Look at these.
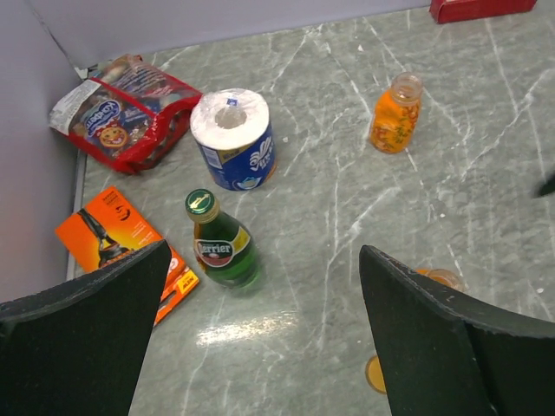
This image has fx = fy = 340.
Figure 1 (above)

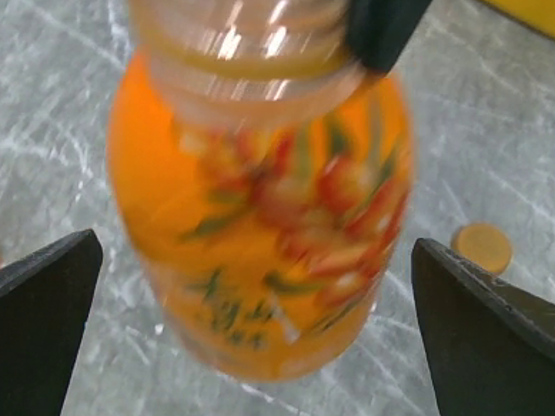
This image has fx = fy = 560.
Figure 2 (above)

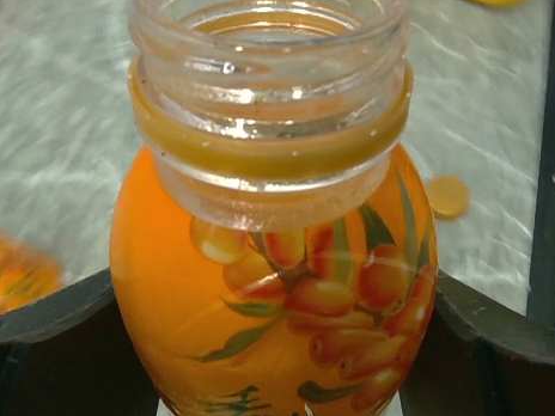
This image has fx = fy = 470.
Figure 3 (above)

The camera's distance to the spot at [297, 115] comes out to 5.0 centimetres.
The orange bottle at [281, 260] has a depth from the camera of 6.4 centimetres.
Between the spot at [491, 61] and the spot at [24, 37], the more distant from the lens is the spot at [24, 37].
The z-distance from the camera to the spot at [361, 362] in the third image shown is 7.9 centimetres.
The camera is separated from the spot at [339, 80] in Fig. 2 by 8.3 centimetres.
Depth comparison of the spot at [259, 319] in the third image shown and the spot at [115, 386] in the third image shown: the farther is the spot at [115, 386] in the third image shown.
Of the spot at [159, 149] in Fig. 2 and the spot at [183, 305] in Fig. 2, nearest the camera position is the spot at [159, 149] in Fig. 2.
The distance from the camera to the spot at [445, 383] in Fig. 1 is 7.4 centimetres.
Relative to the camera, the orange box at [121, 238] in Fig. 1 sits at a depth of 45.6 centimetres.
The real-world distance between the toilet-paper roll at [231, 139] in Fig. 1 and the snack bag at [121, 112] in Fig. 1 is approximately 20.7 centimetres.
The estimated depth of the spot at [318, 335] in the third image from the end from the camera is 40.9 centimetres.
